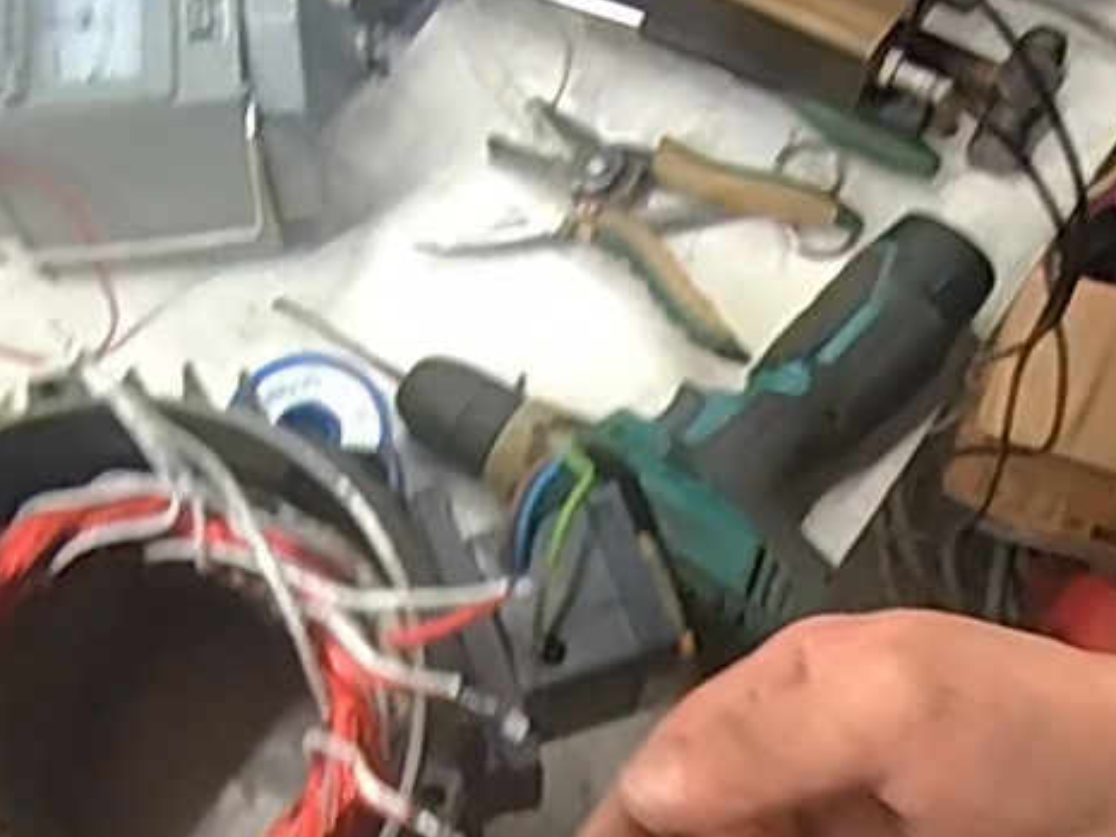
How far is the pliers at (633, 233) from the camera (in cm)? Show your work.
Opposite edges: (489, 135), (750, 358)
Real size across the line of sight ≈ 15.1 cm
Apparent size = √((750 − 489)² + (358 − 135)²) = 343 px
Focal length ≈ 1380 px
Distance from the camera = focal length × real size ÷ apparent size = 1380 × 15.1 ÷ 343 = 60.8 cm
